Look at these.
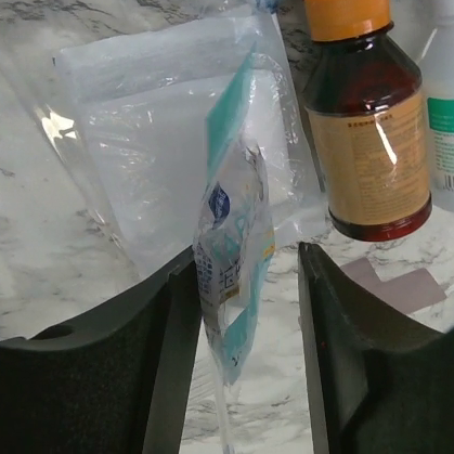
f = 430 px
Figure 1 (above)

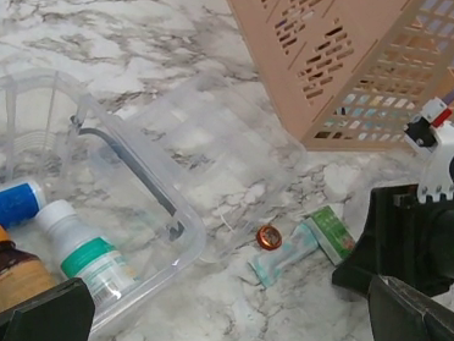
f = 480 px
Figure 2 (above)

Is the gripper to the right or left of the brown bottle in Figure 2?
right
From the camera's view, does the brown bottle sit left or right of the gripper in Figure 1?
right
